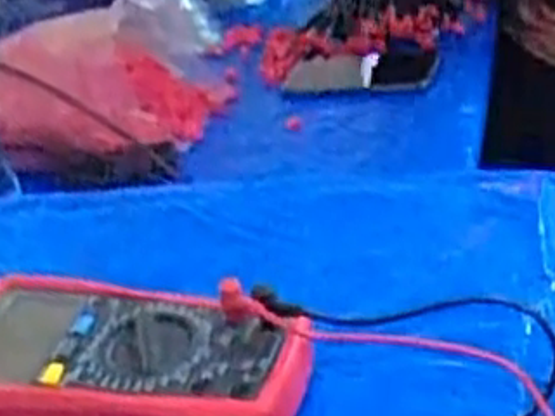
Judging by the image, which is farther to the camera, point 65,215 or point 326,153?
point 326,153

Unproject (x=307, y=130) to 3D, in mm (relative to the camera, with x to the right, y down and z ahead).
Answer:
(34, -77, 1048)

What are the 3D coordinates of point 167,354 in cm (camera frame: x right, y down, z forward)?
(-5.2, 7.2, 50.9)

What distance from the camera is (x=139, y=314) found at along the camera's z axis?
1.752 feet

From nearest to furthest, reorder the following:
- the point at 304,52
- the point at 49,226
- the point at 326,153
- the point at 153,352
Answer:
1. the point at 153,352
2. the point at 49,226
3. the point at 326,153
4. the point at 304,52

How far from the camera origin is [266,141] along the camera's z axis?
104.0 cm

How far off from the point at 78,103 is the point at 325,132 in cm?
23.3

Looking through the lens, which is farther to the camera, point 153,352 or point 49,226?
point 49,226

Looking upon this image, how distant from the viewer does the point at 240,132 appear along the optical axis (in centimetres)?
106.3

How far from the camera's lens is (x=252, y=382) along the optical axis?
0.487 m

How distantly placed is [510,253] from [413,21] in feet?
1.870

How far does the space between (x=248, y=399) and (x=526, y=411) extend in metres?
0.133

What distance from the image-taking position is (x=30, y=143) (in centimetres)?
103.3

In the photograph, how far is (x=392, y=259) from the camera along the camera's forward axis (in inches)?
23.81

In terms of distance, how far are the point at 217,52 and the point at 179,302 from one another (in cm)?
70.4

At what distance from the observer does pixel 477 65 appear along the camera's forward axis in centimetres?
109.7

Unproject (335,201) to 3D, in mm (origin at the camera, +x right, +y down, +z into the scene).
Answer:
(38, -4, 648)

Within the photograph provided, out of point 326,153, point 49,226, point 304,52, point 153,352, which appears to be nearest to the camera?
point 153,352

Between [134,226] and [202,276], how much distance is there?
7.6cm

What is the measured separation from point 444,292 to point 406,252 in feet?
0.115

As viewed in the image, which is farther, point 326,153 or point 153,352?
point 326,153

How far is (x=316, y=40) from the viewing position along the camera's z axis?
3.759 ft

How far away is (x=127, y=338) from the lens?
1.718 feet
